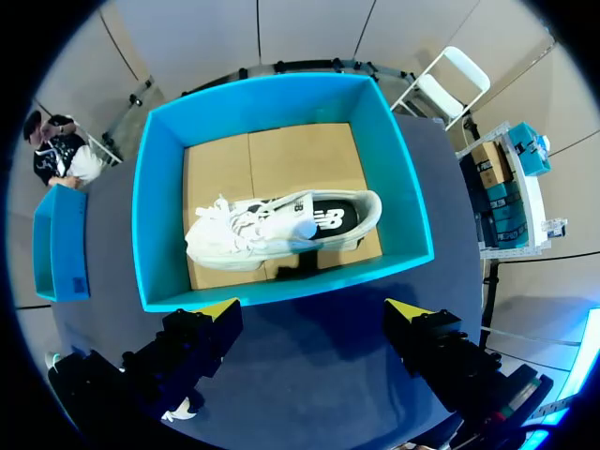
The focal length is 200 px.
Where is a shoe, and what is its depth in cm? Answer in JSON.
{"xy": [234, 236], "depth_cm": 23.6}
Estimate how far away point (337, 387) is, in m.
0.305
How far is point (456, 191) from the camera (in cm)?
40.0
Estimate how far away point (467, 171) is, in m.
1.081
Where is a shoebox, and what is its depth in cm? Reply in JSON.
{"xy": [247, 107], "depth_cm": 27.2}
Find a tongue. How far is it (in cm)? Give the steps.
Pixel: (292, 220)
Opposite edges: (288, 202), (288, 238)
Size in the image = 238 - 202 = 36 px
Actual size ≈ 4.3 cm
Depth = focal length × actual size / size in the image = 200 × 4.3 / 36 = 23.9 cm
